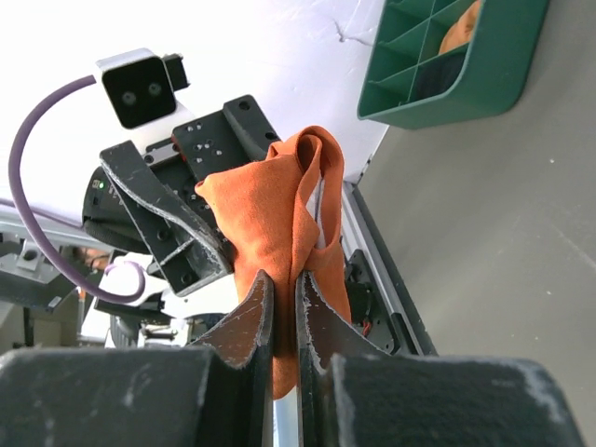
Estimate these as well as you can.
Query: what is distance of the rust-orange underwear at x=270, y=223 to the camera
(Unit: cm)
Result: 12.8
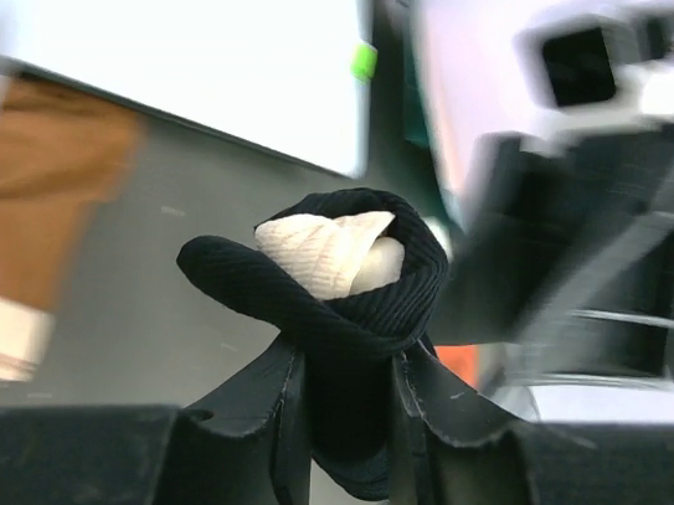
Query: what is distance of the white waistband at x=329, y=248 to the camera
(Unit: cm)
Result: 12.1
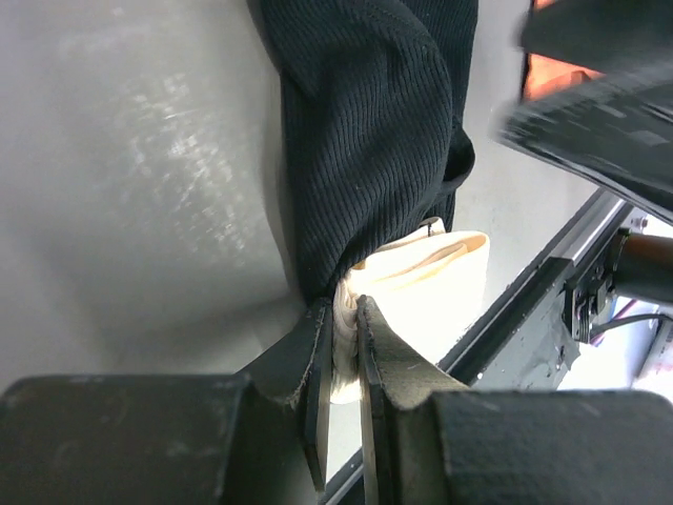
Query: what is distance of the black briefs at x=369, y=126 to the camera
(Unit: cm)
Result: 13.2
